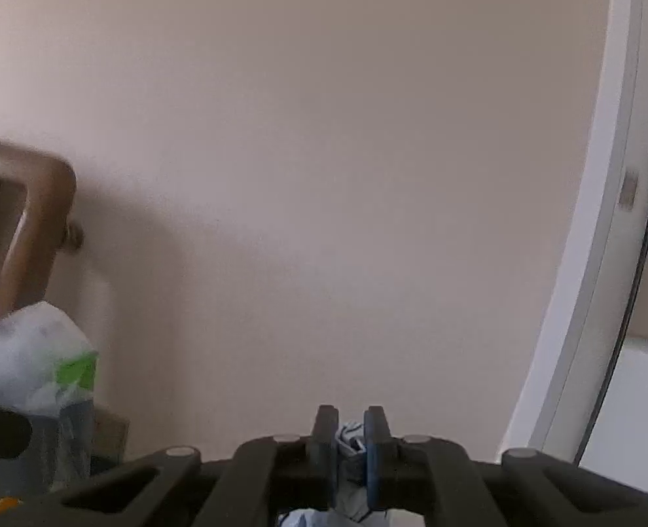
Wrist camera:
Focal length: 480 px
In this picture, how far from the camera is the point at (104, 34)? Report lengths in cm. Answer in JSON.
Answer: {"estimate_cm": 50.8}
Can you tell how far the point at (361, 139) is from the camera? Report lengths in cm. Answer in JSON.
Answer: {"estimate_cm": 47.0}
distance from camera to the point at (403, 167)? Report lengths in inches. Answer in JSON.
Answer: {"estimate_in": 18.3}
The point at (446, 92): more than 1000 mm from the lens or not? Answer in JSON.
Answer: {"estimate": false}
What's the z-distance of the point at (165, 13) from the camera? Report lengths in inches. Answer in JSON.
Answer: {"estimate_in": 19.7}
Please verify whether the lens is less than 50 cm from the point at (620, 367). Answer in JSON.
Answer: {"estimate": true}
